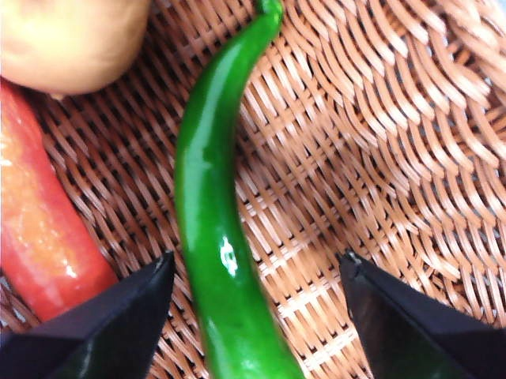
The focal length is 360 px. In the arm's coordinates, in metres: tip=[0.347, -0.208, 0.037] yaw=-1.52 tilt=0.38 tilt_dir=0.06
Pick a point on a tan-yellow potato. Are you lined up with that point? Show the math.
Tan-yellow potato: pixel (72, 40)
Spot straight below the gripper: (258, 262)
Offset right in the image ≈ -0.051 m
Offset up in the image ≈ 0.068 m
Image right, in the arm's axes = (cos(yaw), sin(yaw)) = (cos(-1.52), sin(-1.52)) = (0.051, -0.999)
Image up, in the arm's axes = (-sin(yaw), cos(yaw)) = (0.999, 0.051)
Move = offset right · image right + offset up · image up = -0.051 · (0.051, -0.999) + 0.068 · (0.999, 0.051) = (0.065, 0.054) m
Goal = tip + move = (0.347, -0.208) + (0.065, 0.054) = (0.412, -0.154) m
Distance to move = √(0.065² + 0.054²) = 0.085 m
Lined up (within 0.02 m)? 0.085 ≥ 0.02, so no
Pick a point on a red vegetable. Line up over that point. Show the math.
Red vegetable: pixel (39, 229)
Spot straight below the gripper: (258, 262)
Offset right in the image ≈ -0.070 m
Offset up in the image ≈ 0.015 m
Image right, in the arm's axes = (cos(yaw), sin(yaw)) = (cos(-1.52), sin(-1.52)) = (0.051, -0.999)
Image up, in the arm's axes = (-sin(yaw), cos(yaw)) = (0.999, 0.051)
Move = offset right · image right + offset up · image up = -0.070 · (0.051, -0.999) + 0.015 · (0.999, 0.051) = (0.011, 0.071) m
Goal = tip + move = (0.347, -0.208) + (0.011, 0.071) = (0.358, -0.137) m
Distance to move = √(0.011² + 0.071²) = 0.072 m
Lined up to begin with (within 0.02 m)? 0.072 ≥ 0.02, so no
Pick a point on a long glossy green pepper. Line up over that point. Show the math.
Long glossy green pepper: pixel (212, 229)
Spot straight below the gripper: (258, 262)
Offset right in the image ≈ -0.015 m
Offset up in the image ≈ 0.014 m
Image right, in the arm's axes = (cos(yaw), sin(yaw)) = (cos(-1.52), sin(-1.52)) = (0.051, -0.999)
Image up, in the arm's axes = (-sin(yaw), cos(yaw)) = (0.999, 0.051)
Move = offset right · image right + offset up · image up = -0.015 · (0.051, -0.999) + 0.014 · (0.999, 0.051) = (0.013, 0.016) m
Goal = tip + move = (0.347, -0.208) + (0.013, 0.016) = (0.360, -0.192) m
Distance to move = √(0.013² + 0.016²) = 0.021 m
Lined up to begin with (within 0.02 m)? 0.021 ≥ 0.02, so no
